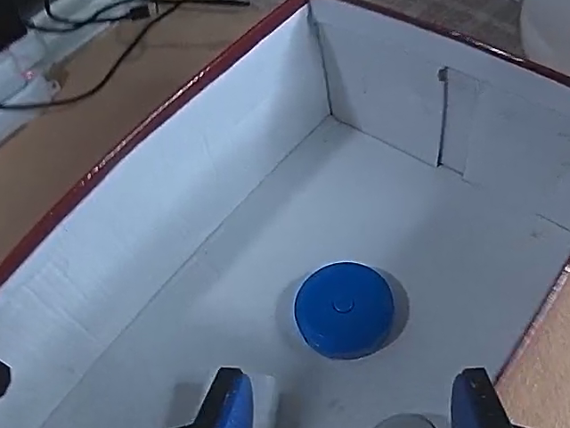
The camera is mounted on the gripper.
Query: Find the distance between the blue round lid at (x=345, y=307) and the camera.
Options: 10 centimetres | 27 centimetres | 17 centimetres
Result: 27 centimetres
Query: width check, the blue round lid at (x=345, y=307) vs 2.1 centimetres: is it wider
Options: Yes | No
Result: Yes
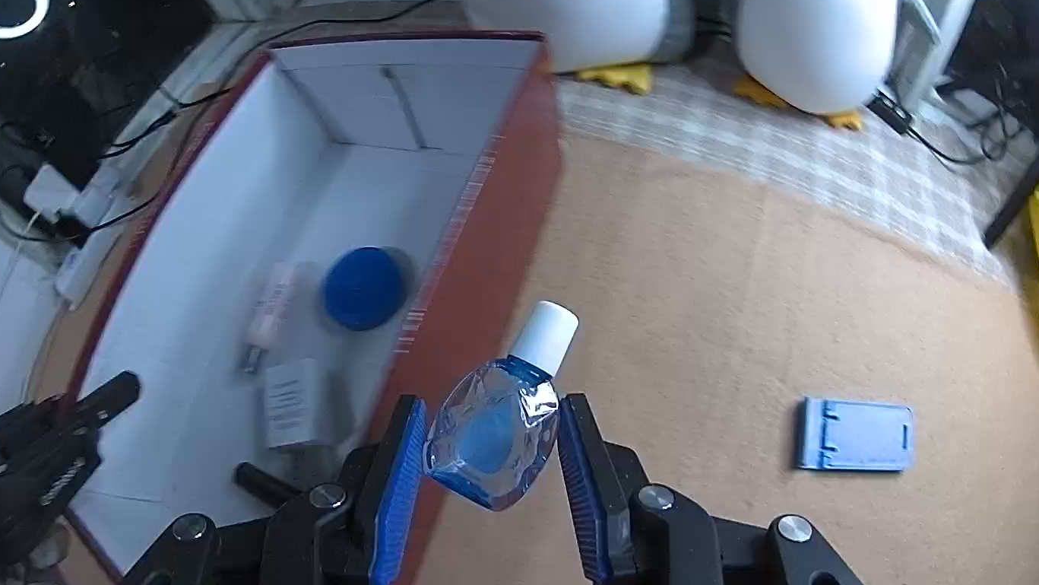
Query: Find the distance between the blue round lid at (x=363, y=288) and the camera.
Options: 12 centimetres | 26 centimetres
Result: 26 centimetres
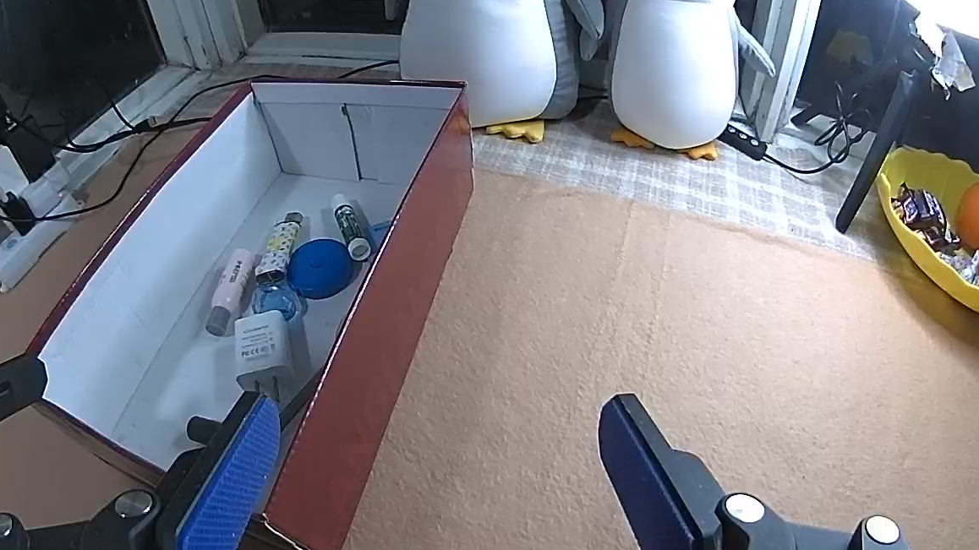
Query: Find the distance between the blue round lid at (x=319, y=267) and the camera.
Options: 37 centimetres | 52 centimetres
Result: 37 centimetres
